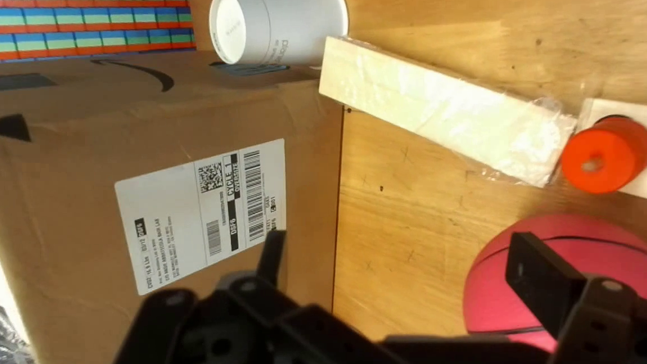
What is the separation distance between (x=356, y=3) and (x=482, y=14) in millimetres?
126

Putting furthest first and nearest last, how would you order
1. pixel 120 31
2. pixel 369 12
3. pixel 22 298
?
1. pixel 120 31
2. pixel 369 12
3. pixel 22 298

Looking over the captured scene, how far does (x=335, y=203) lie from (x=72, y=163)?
27.3 cm

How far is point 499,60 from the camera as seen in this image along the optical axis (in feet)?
0.994

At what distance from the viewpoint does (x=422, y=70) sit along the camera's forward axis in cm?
32.2

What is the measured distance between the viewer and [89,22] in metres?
0.540

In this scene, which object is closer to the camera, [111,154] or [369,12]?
[111,154]

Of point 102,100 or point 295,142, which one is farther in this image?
point 295,142

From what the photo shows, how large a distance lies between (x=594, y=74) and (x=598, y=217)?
0.313 feet

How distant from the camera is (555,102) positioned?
10.98 inches

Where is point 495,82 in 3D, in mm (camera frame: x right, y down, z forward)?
(128, -74, 309)

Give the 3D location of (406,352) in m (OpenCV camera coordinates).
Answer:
(0.018, 0.038, 0.091)

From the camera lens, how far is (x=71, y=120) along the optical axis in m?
0.261

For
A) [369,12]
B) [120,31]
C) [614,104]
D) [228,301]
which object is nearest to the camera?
[228,301]

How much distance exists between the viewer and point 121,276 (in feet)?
1.031

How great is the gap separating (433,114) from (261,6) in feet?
0.559

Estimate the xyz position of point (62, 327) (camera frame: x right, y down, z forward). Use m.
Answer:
(-0.189, 0.106, 0.297)

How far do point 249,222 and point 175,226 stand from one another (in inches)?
2.88

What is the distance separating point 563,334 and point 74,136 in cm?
28.1

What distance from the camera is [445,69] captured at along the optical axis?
1.102ft

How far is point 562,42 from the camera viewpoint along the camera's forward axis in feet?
0.887

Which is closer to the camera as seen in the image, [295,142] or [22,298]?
[22,298]

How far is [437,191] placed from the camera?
373mm
